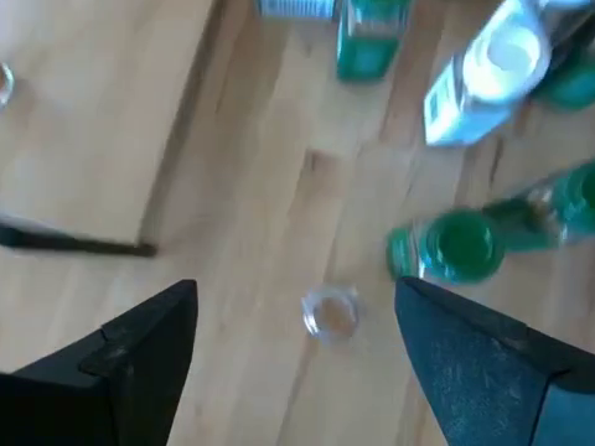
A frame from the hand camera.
<question>To crop the green-topped jar @ (584, 203) out of this picture while leaving the green-lidded jar @ (372, 20) in, which edge, right or left, should the crop come from?</question>
<answer>right</answer>
<question>If x were measured rightward from the left edge, which of the green-topped jar @ (584, 203) and the image centre would have the higher x, the centre or the object?</question>
<answer>the object</answer>
